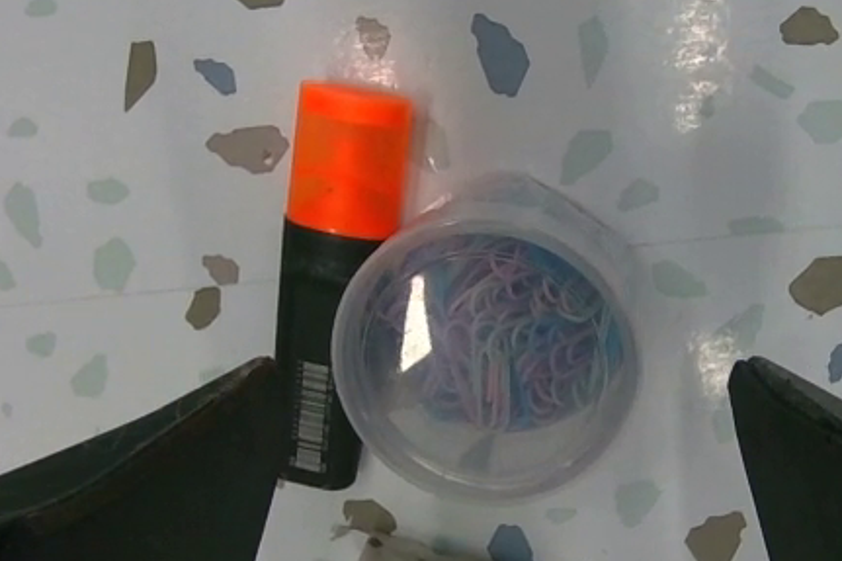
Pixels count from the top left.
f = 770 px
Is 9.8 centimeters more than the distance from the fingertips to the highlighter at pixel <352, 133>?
yes

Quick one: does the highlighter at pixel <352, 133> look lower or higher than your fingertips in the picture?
higher

